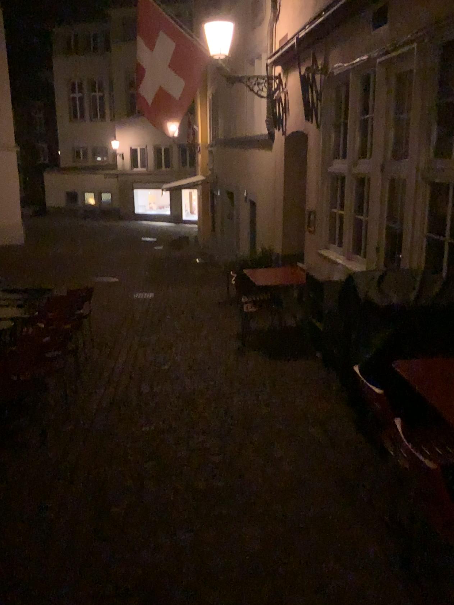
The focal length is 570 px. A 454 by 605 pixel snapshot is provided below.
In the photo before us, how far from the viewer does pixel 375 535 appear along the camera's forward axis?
270cm

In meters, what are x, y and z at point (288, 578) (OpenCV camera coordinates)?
(0.26, 1.15, 2.40)

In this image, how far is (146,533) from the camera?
9.11 feet

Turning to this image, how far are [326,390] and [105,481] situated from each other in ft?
7.10

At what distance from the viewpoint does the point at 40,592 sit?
2361 mm

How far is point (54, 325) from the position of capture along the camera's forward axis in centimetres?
453

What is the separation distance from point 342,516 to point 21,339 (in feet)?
7.27

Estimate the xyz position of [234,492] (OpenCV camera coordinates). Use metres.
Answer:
(0.04, 1.03, 3.12)

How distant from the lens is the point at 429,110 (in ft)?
15.4

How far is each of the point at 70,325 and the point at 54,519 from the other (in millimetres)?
1928

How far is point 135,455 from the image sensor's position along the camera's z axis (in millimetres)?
3647

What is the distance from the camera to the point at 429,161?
15.3 feet

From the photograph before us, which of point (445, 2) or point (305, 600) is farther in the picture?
point (445, 2)

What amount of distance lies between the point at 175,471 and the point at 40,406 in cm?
155

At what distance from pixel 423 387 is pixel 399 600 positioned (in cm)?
87

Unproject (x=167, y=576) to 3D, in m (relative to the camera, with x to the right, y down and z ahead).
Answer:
(-0.25, 1.16, 2.44)

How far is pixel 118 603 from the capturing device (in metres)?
2.27

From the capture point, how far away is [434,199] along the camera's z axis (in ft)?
15.3

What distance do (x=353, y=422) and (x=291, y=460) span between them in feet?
2.49
